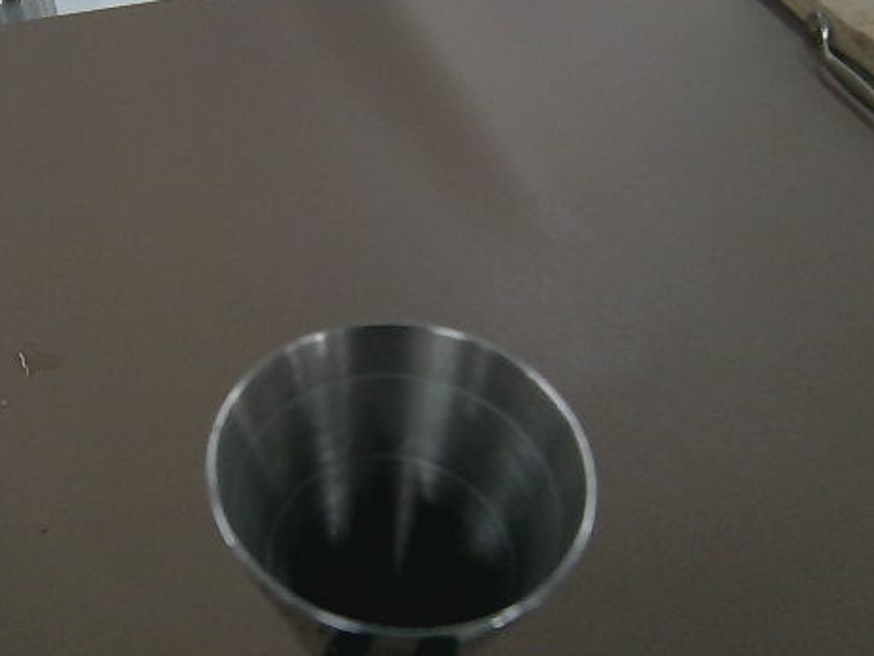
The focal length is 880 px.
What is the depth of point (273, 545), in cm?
18.2
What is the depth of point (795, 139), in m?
0.421
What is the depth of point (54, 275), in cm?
37.0
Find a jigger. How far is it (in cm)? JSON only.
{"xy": [400, 474], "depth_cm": 19.0}
